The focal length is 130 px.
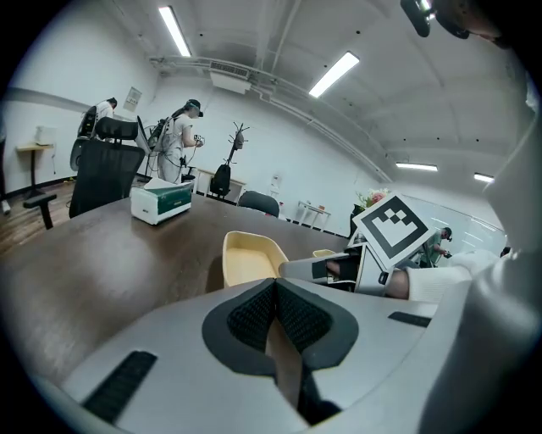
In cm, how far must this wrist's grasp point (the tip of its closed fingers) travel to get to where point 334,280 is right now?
7.2

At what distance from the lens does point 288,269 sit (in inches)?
7.04

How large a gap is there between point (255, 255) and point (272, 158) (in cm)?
316.3

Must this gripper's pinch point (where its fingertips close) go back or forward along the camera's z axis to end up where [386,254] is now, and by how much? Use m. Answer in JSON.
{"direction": "back", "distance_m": 0.021}

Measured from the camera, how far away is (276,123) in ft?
9.236

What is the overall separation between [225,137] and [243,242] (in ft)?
10.752

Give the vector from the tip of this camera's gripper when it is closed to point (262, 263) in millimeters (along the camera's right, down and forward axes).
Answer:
(-25, 43, 140)

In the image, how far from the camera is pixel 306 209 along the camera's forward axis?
9.713ft

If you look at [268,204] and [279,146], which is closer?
[268,204]

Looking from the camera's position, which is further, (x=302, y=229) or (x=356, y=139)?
(x=356, y=139)

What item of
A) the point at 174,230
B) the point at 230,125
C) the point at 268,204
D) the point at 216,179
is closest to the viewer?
the point at 174,230

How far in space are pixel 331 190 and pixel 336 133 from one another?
5.220ft

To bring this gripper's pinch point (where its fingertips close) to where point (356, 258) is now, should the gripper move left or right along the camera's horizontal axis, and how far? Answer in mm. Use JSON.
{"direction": "right", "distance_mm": 85}

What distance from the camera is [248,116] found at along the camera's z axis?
2651 millimetres

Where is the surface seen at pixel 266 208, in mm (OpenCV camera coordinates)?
(-52, -78, 1276)

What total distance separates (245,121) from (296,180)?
199.8 cm

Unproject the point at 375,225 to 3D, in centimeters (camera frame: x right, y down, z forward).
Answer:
(10.4, 0.9, 10.7)

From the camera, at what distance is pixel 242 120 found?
265.7cm

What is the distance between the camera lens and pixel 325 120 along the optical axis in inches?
112.33

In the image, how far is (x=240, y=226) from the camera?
1.342ft

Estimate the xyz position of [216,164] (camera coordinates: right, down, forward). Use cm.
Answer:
(-133.2, -123.5, 283.9)

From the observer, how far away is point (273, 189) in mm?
3186

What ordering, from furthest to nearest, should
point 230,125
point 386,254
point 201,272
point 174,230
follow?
point 230,125 > point 174,230 > point 201,272 > point 386,254

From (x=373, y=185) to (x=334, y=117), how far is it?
272.4cm

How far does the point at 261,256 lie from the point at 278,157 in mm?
3207

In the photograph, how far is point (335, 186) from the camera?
3.577 meters

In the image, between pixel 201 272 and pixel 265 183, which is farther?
pixel 265 183
